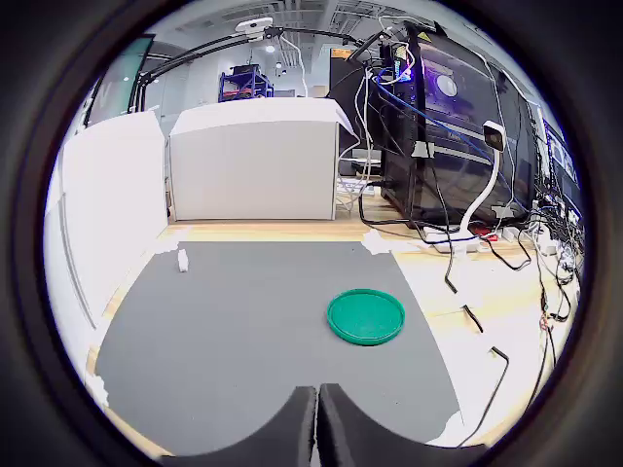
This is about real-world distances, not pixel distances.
The Euclidean distance from the spot at pixel (519, 168) to the spot at pixel (407, 141) measures 35.3 cm.
The straight-line distance between the spot at pixel (298, 228) and the spot at pixel (376, 382) is 33.9 cm.
Between the spot at pixel (127, 247) and the spot at pixel (407, 141), the lens is nearest to the spot at pixel (127, 247).
In this image, the depth of the spot at pixel (260, 311) is roughly 29.2 cm.
Out of the spot at pixel (376, 382) and the spot at pixel (298, 228), the one further from the camera is the spot at pixel (298, 228).
